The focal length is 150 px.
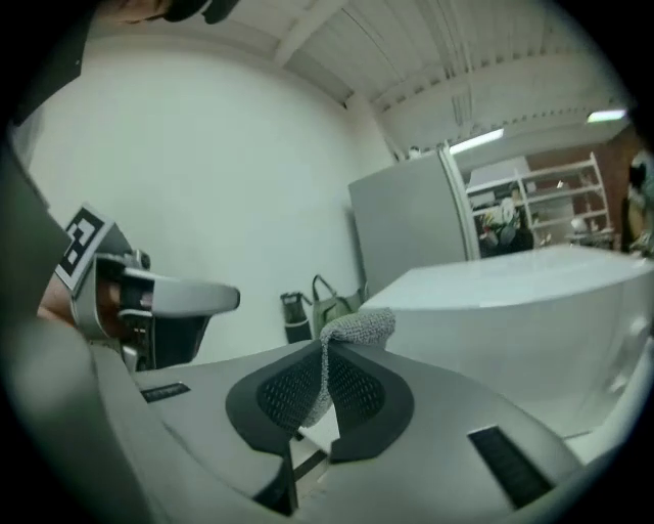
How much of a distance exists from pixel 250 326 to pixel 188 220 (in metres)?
0.423

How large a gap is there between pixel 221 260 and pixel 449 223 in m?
0.948

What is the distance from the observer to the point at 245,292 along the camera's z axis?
0.516 meters

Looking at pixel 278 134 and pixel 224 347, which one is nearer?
pixel 224 347

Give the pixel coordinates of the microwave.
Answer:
(531, 308)

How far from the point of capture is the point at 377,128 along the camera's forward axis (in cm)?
135.3

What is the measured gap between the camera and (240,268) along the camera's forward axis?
517 mm

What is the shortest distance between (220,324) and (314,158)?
41.34 inches

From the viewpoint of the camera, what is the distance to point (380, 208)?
77.6 centimetres

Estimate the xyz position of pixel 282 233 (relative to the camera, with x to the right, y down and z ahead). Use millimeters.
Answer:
(-183, -116, 671)

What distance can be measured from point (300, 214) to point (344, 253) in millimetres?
379

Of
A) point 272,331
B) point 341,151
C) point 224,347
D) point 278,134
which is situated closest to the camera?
point 224,347

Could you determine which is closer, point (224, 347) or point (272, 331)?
point (224, 347)

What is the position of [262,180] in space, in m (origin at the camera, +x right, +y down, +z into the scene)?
(-0.278, -0.358, 0.629)

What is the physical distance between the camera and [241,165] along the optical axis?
22.10 inches

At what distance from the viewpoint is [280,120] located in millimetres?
747

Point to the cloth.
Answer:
(358, 329)

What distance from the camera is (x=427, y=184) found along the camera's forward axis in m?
0.622

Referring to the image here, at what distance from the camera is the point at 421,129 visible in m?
2.128
